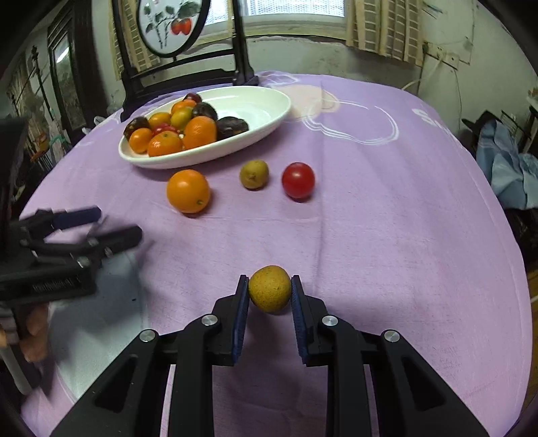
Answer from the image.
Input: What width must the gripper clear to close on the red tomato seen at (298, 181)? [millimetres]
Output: roughly 28 millimetres
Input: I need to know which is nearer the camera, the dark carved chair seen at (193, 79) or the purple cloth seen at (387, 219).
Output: Going with the purple cloth.
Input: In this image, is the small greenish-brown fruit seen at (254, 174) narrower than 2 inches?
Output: yes
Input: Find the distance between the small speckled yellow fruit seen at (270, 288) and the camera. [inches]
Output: About 4.2 inches.
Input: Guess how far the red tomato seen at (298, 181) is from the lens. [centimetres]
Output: The depth is 16.3 centimetres.
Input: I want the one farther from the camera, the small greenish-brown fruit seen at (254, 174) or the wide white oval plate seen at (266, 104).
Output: The wide white oval plate is further.
